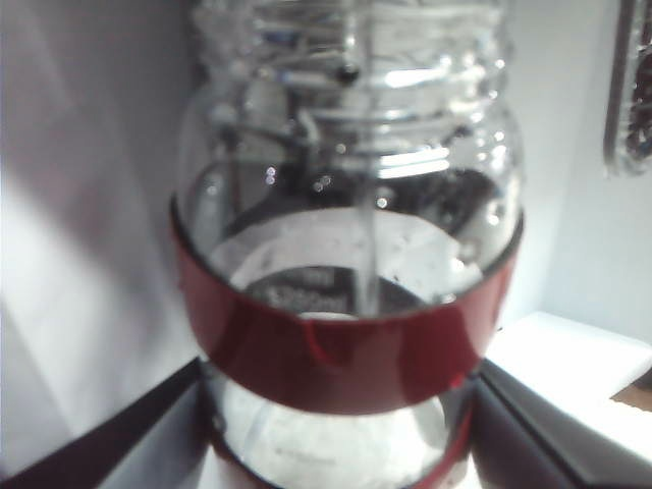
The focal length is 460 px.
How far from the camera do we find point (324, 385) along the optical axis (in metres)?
0.05

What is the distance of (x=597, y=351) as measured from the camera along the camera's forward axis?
23.2cm

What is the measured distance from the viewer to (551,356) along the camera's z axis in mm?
233

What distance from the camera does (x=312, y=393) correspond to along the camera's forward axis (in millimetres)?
54

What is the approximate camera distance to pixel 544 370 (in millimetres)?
229

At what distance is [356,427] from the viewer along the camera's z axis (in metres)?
0.06

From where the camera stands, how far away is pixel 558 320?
0.823 feet

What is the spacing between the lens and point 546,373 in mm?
228

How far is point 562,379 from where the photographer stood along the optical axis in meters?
0.22
